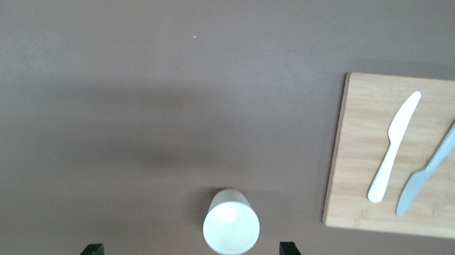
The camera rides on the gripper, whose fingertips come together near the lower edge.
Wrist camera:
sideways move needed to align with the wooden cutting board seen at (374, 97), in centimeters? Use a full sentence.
Lining my fingers up with the wooden cutting board seen at (374, 97) takes a sideways move of 25.0 cm to the right.
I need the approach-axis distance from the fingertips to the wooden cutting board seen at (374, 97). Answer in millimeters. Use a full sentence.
To be level with the wooden cutting board seen at (374, 97), the gripper must still advance 275 mm.
